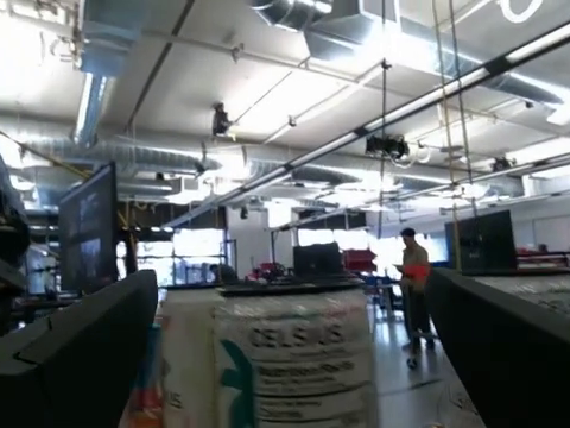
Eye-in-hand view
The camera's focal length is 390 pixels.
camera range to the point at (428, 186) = 5.00 m
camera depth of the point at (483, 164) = 4.85 m
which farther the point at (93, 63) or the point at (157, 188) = The point at (157, 188)
